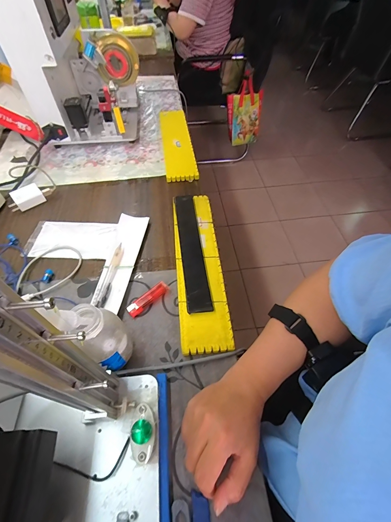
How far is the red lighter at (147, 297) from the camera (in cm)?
43.7
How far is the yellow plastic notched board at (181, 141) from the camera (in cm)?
73.6
